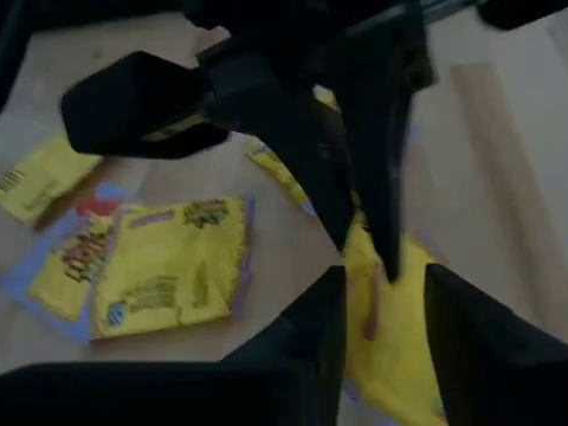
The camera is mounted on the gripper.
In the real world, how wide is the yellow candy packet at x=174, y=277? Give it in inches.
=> Just about 2.8 inches.
